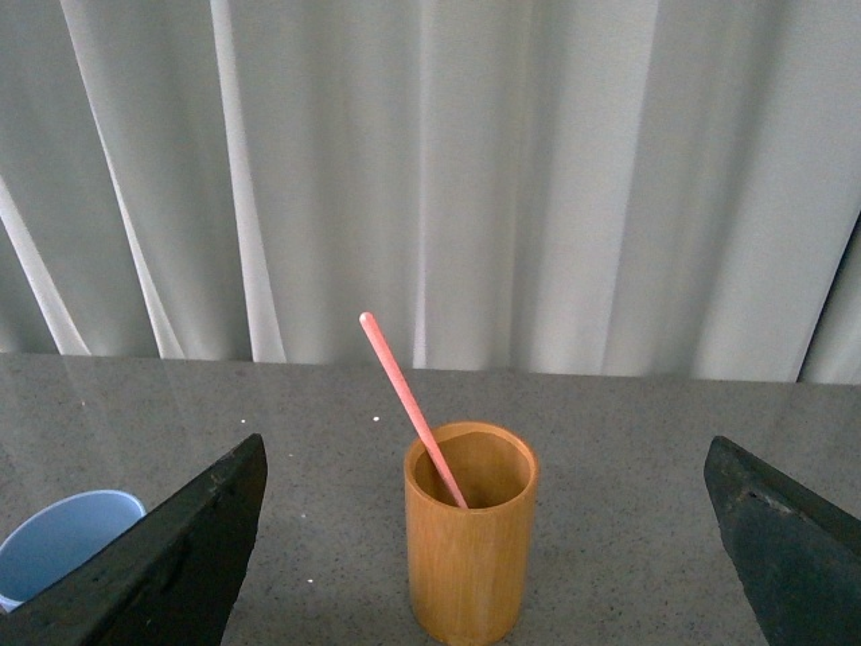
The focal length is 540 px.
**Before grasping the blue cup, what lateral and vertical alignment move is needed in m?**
Left by 0.240 meters, down by 0.207 meters

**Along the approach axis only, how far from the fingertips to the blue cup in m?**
0.144 meters

